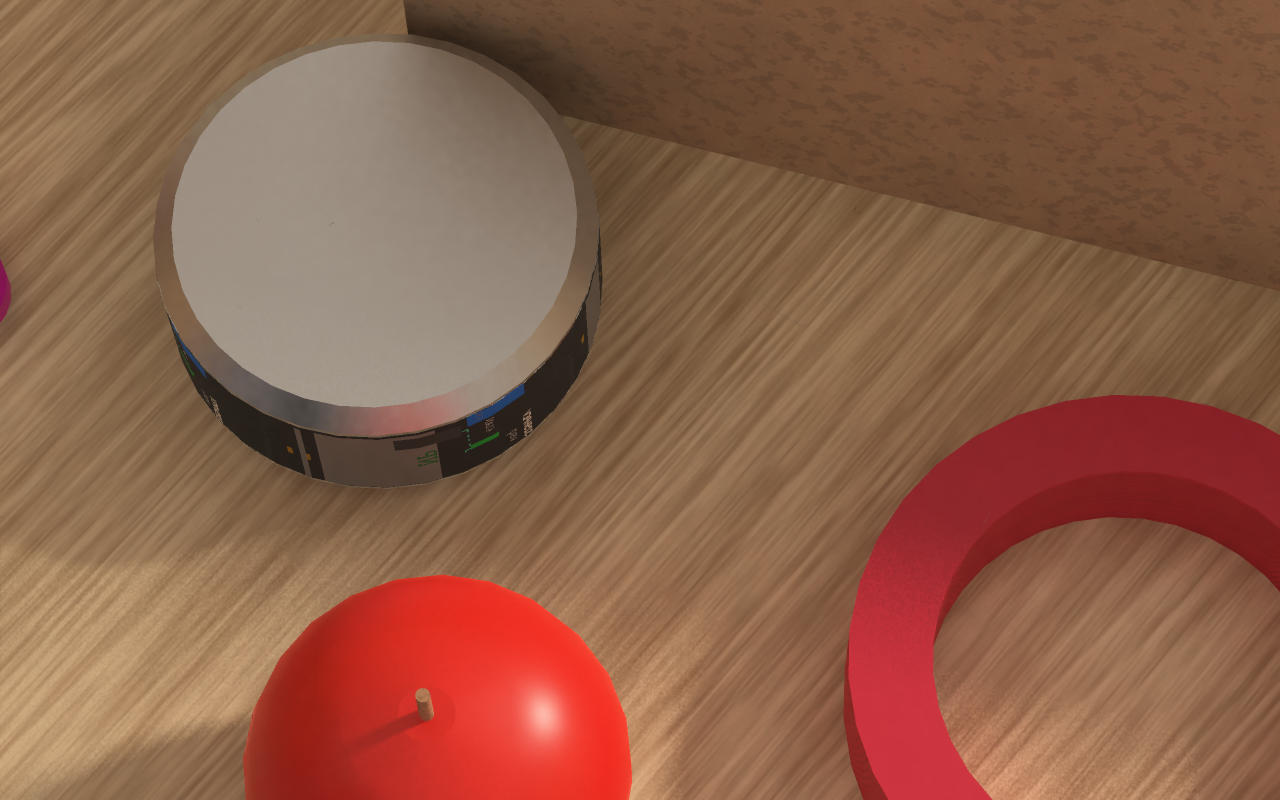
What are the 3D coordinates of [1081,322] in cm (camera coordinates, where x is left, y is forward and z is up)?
(-8.7, 72.2, 1.5)

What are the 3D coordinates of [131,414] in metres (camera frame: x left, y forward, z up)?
(0.100, 0.717, -0.003)

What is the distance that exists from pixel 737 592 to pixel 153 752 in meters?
0.12

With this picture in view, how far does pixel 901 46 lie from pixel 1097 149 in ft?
0.15

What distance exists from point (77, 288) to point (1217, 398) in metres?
0.23

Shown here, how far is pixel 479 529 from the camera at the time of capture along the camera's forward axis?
2.319 ft

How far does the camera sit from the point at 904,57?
68.0cm

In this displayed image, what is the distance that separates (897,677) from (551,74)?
14.4 centimetres

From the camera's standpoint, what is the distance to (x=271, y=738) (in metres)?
0.64

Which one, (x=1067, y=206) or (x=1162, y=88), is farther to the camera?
(x=1067, y=206)

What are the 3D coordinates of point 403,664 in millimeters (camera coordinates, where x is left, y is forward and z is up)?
(41, 630, -46)

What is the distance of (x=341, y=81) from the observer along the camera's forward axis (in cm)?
70.6

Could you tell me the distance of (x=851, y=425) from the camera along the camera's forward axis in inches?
28.12

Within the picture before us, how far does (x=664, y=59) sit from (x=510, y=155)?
3.6cm

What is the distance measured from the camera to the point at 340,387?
681 millimetres

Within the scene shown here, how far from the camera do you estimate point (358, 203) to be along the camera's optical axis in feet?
2.28

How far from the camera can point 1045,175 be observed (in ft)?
2.32

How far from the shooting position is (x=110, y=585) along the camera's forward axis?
70.3 centimetres

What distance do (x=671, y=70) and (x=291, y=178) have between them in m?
0.08
